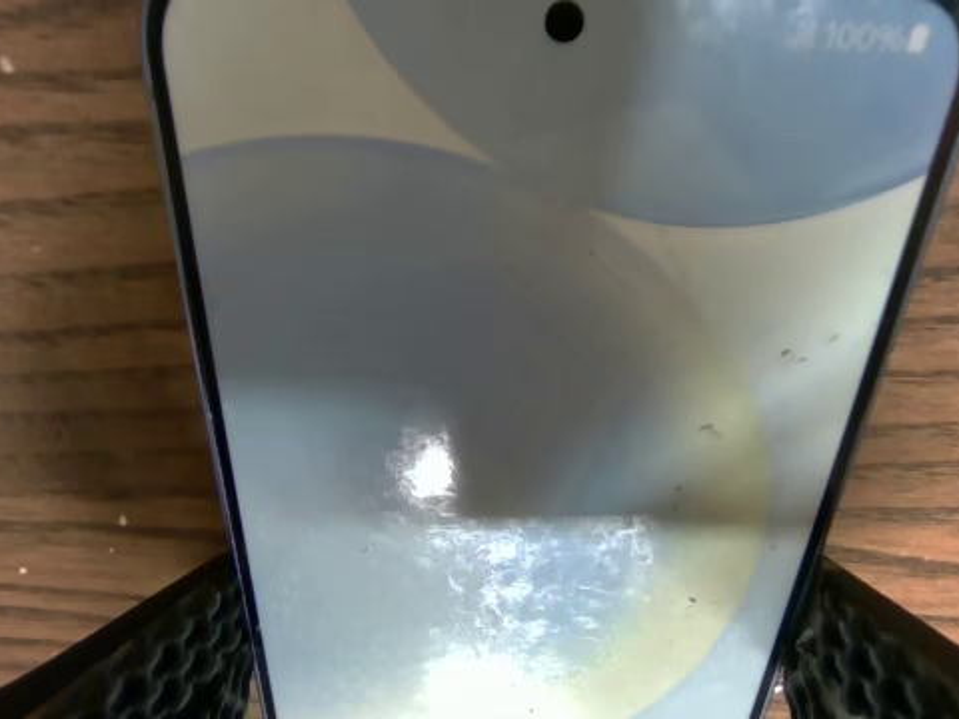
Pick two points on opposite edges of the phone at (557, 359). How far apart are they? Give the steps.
True size ≈ 7.6 cm
Endpoints: (198, 359), (884, 359)
Apparent size = 884 - 198 = 686 px
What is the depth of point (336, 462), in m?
0.077
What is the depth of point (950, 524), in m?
0.092
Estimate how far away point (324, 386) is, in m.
0.073
